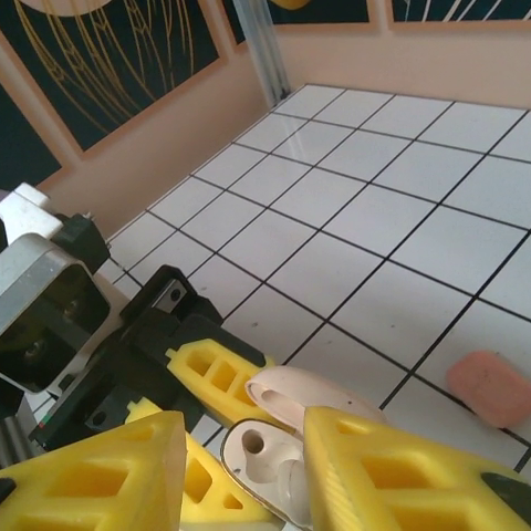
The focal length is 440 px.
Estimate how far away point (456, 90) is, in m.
0.617
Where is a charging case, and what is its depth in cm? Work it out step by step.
Location: (261, 456)
Endpoints: (251, 494), (331, 381)
Apparent size = √((331 − 251)² + (494 − 381)²) = 138 px
True size ≈ 4.2 cm
Depth = focal length × true size ÷ apparent size = 440 × 4.2 ÷ 138 = 13.4 cm
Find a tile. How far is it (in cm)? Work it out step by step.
Location: (458, 248)
Endpoints: (417, 229), (500, 263)
Apparent size = √((500 − 417)² + (263 − 229)²) = 90 px
True size ≈ 9.2 cm
Depth = focal length × true size ÷ apparent size = 440 × 9.2 ÷ 90 = 45.0 cm
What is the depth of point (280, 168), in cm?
67.4
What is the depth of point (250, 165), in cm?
71.2
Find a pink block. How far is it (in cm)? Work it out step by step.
Location: (482, 381)
Endpoints: (473, 410), (511, 366)
Apparent size = √((511 − 473)² + (410 − 366)²) = 58 px
True size ≈ 4.5 cm
Depth = focal length × true size ÷ apparent size = 440 × 4.5 ÷ 58 = 34.1 cm
